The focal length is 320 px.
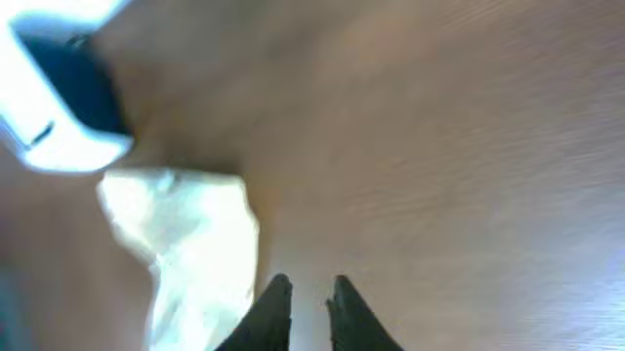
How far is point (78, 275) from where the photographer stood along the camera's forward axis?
44.0 cm

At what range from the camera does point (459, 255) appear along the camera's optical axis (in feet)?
0.660

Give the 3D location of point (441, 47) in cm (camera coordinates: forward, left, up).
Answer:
(18.9, -7.9, 7.6)

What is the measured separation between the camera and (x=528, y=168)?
0.177 metres

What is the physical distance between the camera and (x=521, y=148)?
0.583 ft

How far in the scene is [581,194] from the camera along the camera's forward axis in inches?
6.61

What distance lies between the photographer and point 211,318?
307 millimetres

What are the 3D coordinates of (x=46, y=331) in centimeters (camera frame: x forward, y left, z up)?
(51.9, 43.5, -26.1)

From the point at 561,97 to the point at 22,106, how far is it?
16.64 inches

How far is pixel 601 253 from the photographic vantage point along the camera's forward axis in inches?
6.59

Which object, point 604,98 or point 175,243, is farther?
point 175,243

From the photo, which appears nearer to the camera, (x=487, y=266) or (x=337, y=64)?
(x=487, y=266)

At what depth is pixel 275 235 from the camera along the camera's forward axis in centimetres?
26.7

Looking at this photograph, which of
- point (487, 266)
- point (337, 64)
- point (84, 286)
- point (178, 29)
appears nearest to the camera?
point (487, 266)

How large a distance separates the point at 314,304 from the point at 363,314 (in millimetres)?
207

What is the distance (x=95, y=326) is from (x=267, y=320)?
0.506m

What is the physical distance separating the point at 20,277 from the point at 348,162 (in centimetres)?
63.1

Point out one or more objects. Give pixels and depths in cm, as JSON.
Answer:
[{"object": "bag", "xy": [186, 234], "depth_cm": 30.4}]
